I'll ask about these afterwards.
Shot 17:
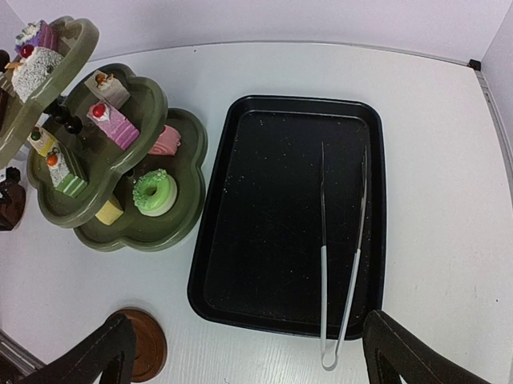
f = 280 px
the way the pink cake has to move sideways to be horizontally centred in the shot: right.
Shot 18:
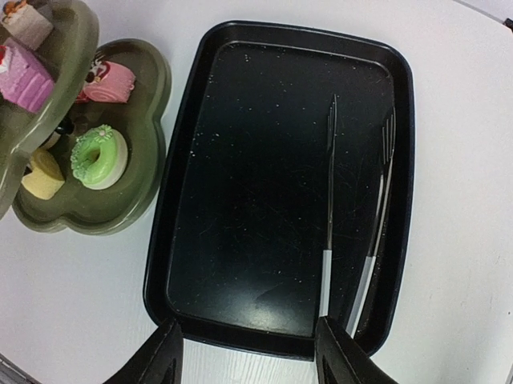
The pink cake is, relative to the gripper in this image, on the left.
